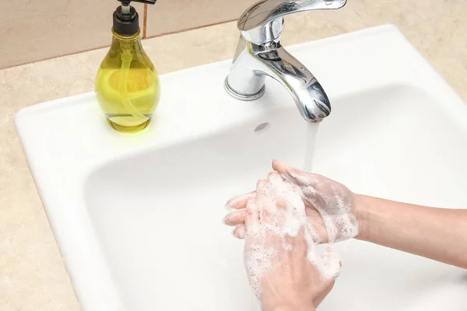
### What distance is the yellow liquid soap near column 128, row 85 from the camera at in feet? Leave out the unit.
3.9

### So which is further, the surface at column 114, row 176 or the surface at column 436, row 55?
surface at column 436, row 55

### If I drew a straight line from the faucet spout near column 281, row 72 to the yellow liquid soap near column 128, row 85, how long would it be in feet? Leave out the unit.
0.6

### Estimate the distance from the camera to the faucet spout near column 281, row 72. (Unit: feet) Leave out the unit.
3.9

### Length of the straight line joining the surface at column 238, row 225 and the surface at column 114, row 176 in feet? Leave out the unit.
0.6

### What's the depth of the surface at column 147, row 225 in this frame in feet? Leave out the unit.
4.1

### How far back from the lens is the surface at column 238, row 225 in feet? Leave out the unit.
3.9

